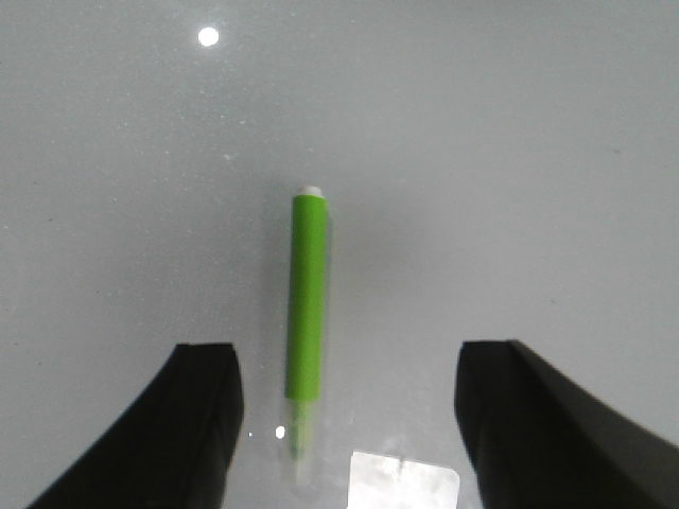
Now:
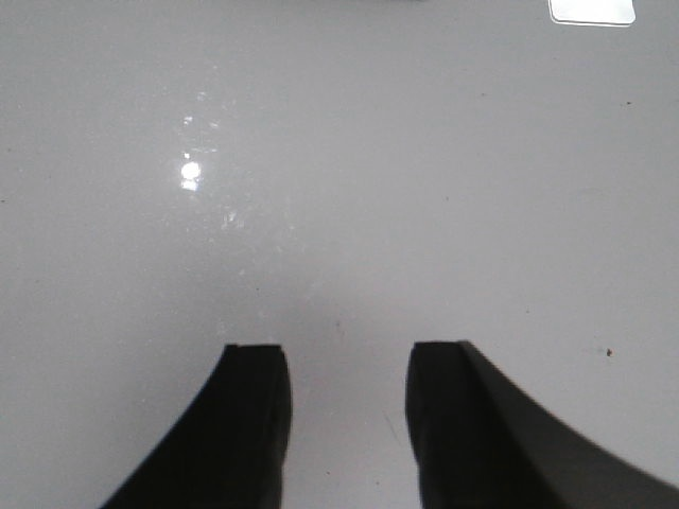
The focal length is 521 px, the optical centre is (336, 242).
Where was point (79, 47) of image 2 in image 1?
[82, 15]
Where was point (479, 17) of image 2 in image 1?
[637, 20]
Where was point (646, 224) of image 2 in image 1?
out of view
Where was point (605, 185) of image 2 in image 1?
out of view
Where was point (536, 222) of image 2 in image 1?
[664, 341]
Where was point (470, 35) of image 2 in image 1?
[621, 48]
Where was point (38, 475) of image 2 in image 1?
out of view
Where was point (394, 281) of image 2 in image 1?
hidden
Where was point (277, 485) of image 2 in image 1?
on the gripper
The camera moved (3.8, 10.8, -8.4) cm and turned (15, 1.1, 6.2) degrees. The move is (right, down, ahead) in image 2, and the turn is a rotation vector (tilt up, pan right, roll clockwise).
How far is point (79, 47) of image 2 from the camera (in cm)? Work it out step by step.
In image 1: (82, 15)
Lens distortion: small
Corrected for the turn = (82, 15) rotated by (-15, -1.1, -6.2) degrees = (72, 189)
Shift in y = 189 - 47 = 142 px
Pixels from centre = 189 - 242 = -53 px
Depth = (focal length * move down - pixels from centre * move ahead) / shift = (521 * 10.8 - (-53) * (-8.4)) / 142 = (5626.8 - 445.2) / 142 = 5181.6 / 142 = 36.5 cm
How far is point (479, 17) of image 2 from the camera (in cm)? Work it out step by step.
In image 1: (637, 20)
Lens distortion: small
Corrected for the turn = (637, 20) rotated by (-15, -1.1, -6.2) degrees = (585, 142)
Shift in y = 142 - 17 = 125 px
Pixels from centre = 142 - 242 = -100 px
Depth = (focal length * move down - pixels from centre * move ahead) / shift = (521 * 10.8 - (-100) * (-8.4)) / 125 = (5626.8 - 840) / 125 = 4786.8 / 125 = 38.3 cm
